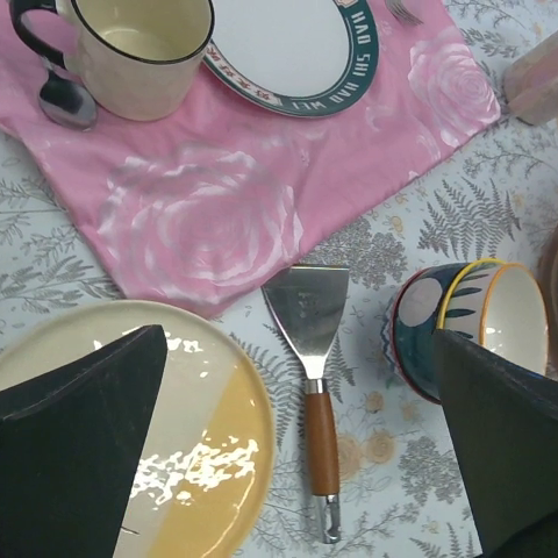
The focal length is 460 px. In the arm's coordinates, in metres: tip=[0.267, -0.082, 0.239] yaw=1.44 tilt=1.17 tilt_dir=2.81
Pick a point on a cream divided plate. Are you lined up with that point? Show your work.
Cream divided plate: at (202, 477)
Spot straight below the gripper: (175, 370)
Offset right in the image ≈ 0.025 m
Offset up in the image ≈ -0.074 m
Image right, in the arm's axes = (cos(yaw), sin(yaw)) = (cos(1.44), sin(1.44)) = (0.130, 0.991)
Image up, in the arm's axes = (-sin(yaw), cos(yaw)) = (-0.991, 0.130)
Move = offset right × image right + offset up × image up = 0.025 × (0.130, 0.991) + (-0.074) × (-0.991, 0.130) = (0.077, 0.015) m
Goal = tip + move = (0.267, -0.082) + (0.077, 0.015) = (0.344, -0.067) m
Distance to move = √(0.077² + 0.015²) = 0.078 m
Lined up (within 0.02 m)? 0.078 ≥ 0.02, so no
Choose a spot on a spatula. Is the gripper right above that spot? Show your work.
Spatula: at (306, 295)
Spot straight below the gripper: (175, 370)
Offset right in the image ≈ 0.106 m
Offset up in the image ≈ 0.066 m
Image right, in the arm's axes = (cos(yaw), sin(yaw)) = (cos(1.44), sin(1.44)) = (0.130, 0.991)
Image up, in the arm's axes = (-sin(yaw), cos(yaw)) = (-0.991, 0.130)
Move = offset right × image right + offset up × image up = 0.106 × (0.130, 0.991) + 0.066 × (-0.991, 0.130) = (-0.052, 0.114) m
Goal = tip + move = (0.267, -0.082) + (-0.052, 0.114) = (0.215, 0.032) m
Distance to move = √((-0.052)² + 0.114²) = 0.125 m
Lined up (within 0.02 m)? 0.125 ≥ 0.02, so no
